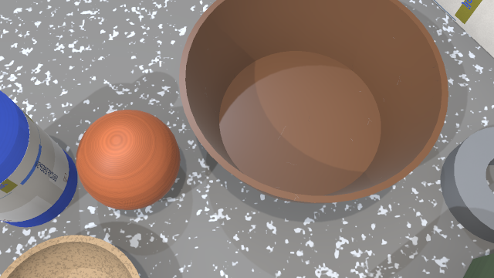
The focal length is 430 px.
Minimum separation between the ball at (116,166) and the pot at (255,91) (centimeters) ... 1.5
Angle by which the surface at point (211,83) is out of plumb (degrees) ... 15
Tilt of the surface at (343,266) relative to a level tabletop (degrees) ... 0
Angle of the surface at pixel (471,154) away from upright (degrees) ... 90
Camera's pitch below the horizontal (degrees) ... 67
